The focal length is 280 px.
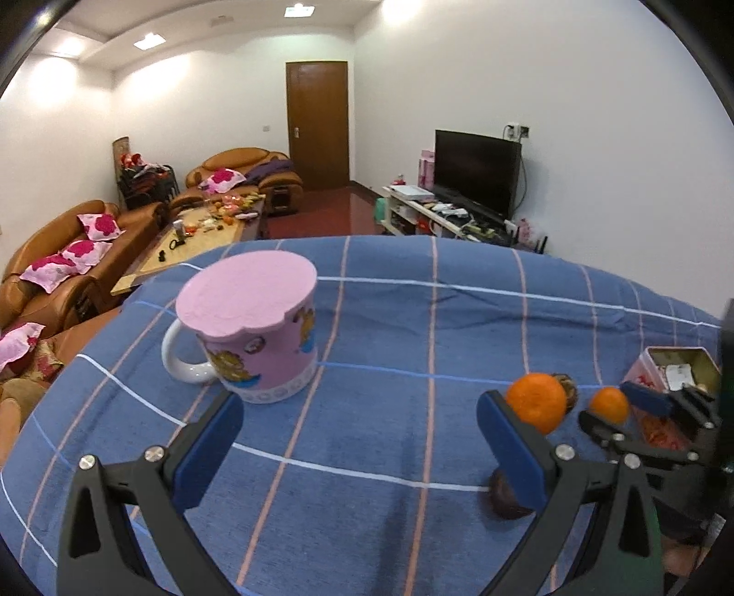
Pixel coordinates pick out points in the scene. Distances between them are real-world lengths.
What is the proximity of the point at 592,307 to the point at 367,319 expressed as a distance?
243 millimetres

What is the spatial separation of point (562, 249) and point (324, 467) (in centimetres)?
151.9

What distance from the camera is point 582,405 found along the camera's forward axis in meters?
0.178

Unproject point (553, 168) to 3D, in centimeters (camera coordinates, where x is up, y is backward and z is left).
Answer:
(75.1, -105.0, -100.4)

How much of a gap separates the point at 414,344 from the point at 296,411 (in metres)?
0.115

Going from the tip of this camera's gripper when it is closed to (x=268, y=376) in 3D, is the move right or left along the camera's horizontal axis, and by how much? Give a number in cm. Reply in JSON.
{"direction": "left", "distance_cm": 6.1}

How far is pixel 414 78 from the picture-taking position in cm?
188.3

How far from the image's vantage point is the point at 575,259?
1.079 m

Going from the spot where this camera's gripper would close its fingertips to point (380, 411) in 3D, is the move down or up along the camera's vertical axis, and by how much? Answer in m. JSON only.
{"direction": "down", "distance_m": 0.035}

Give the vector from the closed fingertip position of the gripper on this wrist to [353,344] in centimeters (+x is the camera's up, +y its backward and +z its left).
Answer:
(0.8, -11.8, 0.4)

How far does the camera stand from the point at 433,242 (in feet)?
0.918

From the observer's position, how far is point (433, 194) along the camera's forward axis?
1.893 m

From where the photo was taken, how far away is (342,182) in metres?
4.082

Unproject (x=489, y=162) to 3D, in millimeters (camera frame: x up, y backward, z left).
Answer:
(866, -1315, -749)

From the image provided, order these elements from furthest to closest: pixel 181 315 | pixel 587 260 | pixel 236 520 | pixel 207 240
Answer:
pixel 207 240, pixel 587 260, pixel 181 315, pixel 236 520

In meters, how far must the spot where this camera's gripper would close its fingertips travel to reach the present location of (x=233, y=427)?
0.061

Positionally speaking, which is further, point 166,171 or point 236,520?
point 166,171

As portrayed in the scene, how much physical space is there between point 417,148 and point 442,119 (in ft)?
1.605

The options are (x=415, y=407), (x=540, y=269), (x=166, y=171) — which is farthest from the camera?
(x=166, y=171)

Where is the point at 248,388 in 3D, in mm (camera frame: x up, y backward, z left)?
(-53, -182, 78)

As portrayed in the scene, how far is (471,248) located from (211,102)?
426.5 centimetres

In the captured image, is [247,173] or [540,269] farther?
[247,173]

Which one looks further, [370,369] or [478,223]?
[478,223]

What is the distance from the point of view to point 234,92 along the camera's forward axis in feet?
8.784

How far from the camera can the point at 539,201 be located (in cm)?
120.9

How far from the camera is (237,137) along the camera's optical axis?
3080 millimetres

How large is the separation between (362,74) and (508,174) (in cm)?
307.4
